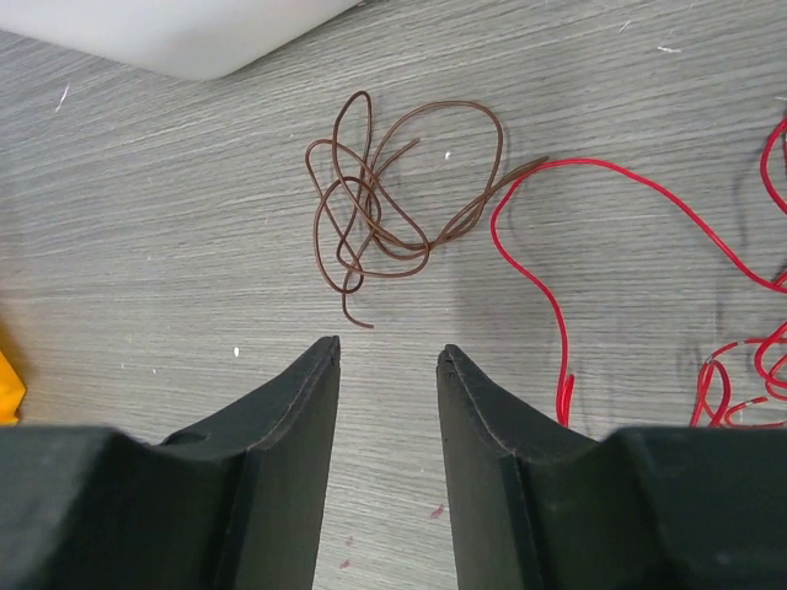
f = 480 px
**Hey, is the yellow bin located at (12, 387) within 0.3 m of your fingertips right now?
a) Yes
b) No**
b) No

